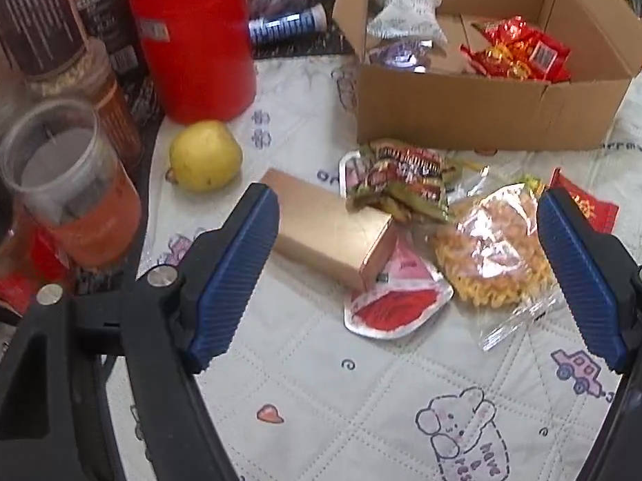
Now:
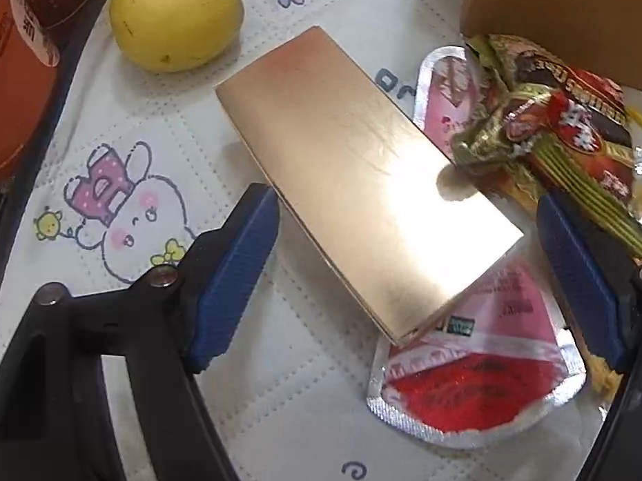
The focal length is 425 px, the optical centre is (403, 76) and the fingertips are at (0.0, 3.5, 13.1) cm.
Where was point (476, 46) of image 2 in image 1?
[364, 149]
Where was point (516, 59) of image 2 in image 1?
[379, 151]
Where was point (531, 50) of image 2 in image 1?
[386, 145]
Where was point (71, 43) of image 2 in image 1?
[140, 182]
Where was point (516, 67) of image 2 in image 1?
[379, 155]
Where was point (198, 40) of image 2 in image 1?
[224, 172]
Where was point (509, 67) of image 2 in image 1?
[377, 156]
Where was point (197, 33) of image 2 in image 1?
[223, 168]
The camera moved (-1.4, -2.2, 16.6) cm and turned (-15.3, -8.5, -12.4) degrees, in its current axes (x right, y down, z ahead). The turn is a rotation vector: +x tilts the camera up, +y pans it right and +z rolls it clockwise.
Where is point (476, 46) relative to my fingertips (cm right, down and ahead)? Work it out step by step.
In image 1: (364, 149)
Lens distortion: too large to triangulate
Estimated depth ≈ 18.0 cm
Right of the camera = (x - centre x) * depth / focal length = (476 - 403) * 18.0 / 425 = 3.1 cm
Down from the camera = (y - centre y) * depth / focal length = (46 - 76) * 18.0 / 425 = -1.3 cm
From the fingertips = (right, down, depth) - fingertips = (3.1, -1.3, 18.0) - (0.0, 3.5, 13.1) = (3.1, -4.8, 4.9) cm
Is that point where the fingertips would close? no
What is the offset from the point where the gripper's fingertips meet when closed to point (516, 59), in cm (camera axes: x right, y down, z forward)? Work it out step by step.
In image 1: (379, 151)
Lens distortion: small
Corrected for the turn = (379, 151) rotated by (15.3, 8.5, 12.4) degrees = (439, 37)
Shift in x = 439 - 516 = -77 px
Pixels from centre = 439 - 403 = 36 px
Depth = (focal length * move right - pixels from centre * move ahead) / shift = (425 * (-1.4) - 36 * 16.6) / (-77) = (-595 - 597.6) / (-77) = -1192.6 / (-77) = 15.5 cm
Right of the camera = (x - centre x) * depth / focal length = (516 - 403) * 15.5 / 425 = 4.1 cm
Down from the camera = (y - centre y) * depth / focal length = (59 - 76) * 15.5 / 425 = -0.6 cm
From the fingertips = (right, down, depth) - fingertips = (4.1, -0.6, 15.5) - (0.0, 3.5, 13.1) = (4.1, -4.1, 2.4) cm
Is that point where the fingertips would close? no
